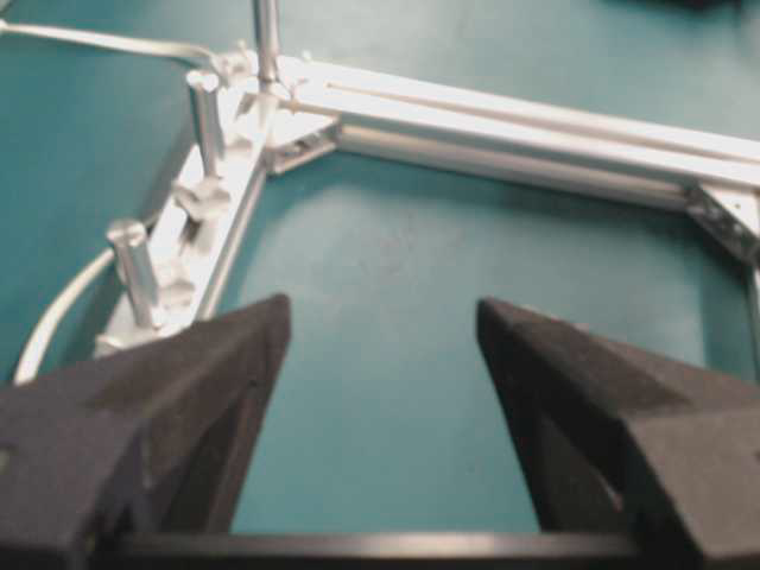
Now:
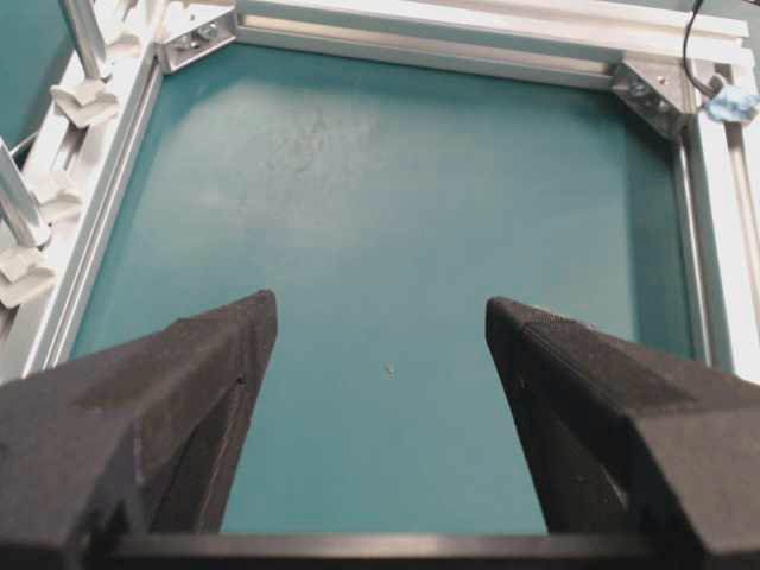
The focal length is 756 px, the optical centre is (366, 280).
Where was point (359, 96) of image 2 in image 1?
[446, 205]
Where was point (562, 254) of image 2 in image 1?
hidden
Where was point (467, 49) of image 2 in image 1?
[550, 167]
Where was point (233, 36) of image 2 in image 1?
[332, 143]
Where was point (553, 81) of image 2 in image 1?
[631, 200]
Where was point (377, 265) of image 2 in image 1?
[462, 365]
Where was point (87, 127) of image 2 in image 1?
[202, 221]
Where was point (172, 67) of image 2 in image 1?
[277, 169]
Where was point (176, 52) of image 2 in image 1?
[281, 156]
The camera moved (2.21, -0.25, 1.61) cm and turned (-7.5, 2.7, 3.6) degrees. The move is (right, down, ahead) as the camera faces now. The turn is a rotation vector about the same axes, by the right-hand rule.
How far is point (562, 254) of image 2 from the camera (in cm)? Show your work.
Same point in image 1: hidden, so can't triangulate
Depth by eye ≈ 31.9 cm
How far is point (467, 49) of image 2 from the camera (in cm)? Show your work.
Same point in image 1: (550, 167)
Lens distortion: small
Corrected for the turn = (550, 167) rotated by (7.5, -2.7, -3.6) degrees = (507, 54)
Disparity in x = 507 - 467 = 40 px
Pixels from centre = 507 - 366 = 141 px
Depth = (focal length × move right - pixels from centre × move ahead) / disparity = (756 × 2.21 - 141 × 1.61) / 40 = (1670.76 - 227.01) / 40 = 1443.75 / 40 = 36.1 cm
